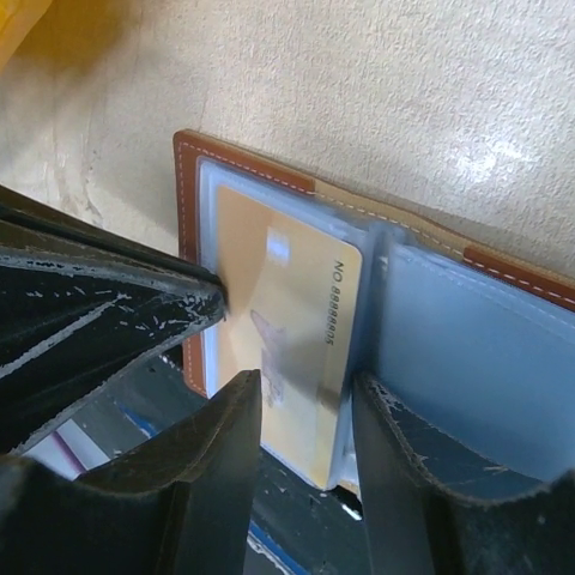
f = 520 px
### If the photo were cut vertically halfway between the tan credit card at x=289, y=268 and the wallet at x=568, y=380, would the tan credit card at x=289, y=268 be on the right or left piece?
left

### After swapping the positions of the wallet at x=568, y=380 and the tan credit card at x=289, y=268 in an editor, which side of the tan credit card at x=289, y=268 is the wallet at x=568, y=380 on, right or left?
left

